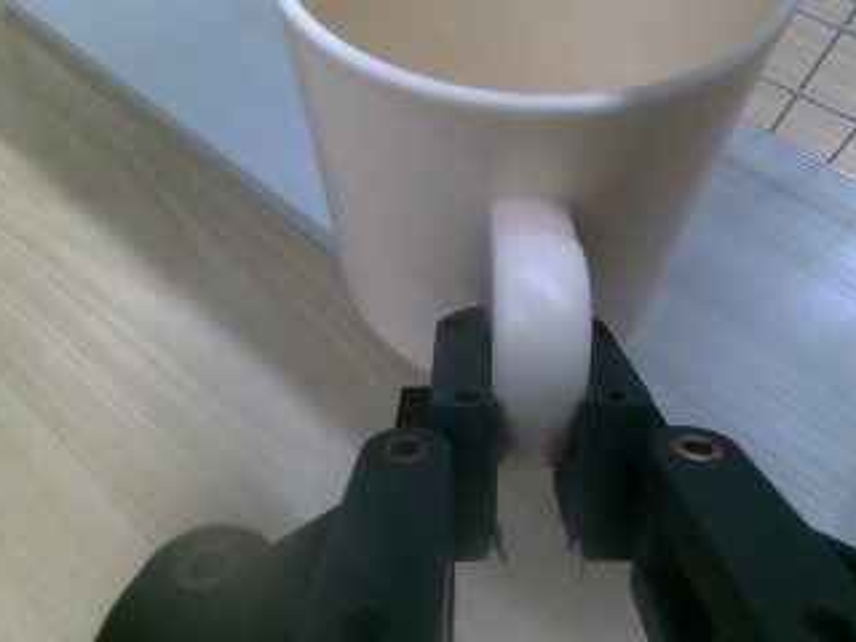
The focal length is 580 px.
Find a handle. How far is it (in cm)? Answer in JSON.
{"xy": [541, 284], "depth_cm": 7.3}
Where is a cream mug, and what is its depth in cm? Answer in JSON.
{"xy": [522, 121], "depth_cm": 7.1}
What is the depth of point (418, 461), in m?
0.070
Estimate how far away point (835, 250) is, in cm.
20.7
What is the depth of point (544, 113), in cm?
7.0
